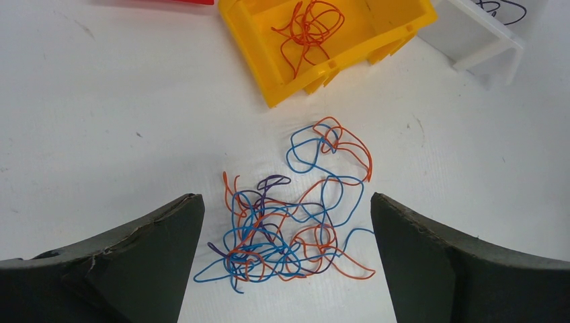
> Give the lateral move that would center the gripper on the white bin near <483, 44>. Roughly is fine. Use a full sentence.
The side-to-side move that centers the gripper on the white bin near <483, 44> is 22 centimeters to the right.
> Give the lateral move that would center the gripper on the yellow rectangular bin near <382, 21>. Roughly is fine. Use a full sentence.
The side-to-side move that centers the gripper on the yellow rectangular bin near <382, 21> is 11 centimeters to the right.
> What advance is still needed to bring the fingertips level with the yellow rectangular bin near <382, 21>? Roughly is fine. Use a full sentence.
Moving straight along its axis, the tool tip reaches the level of the yellow rectangular bin near <382, 21> after 25 centimeters.
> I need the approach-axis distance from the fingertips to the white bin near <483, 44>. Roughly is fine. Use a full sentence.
For the fingertips to be even with the white bin near <483, 44>, the arm must advance 23 centimeters.
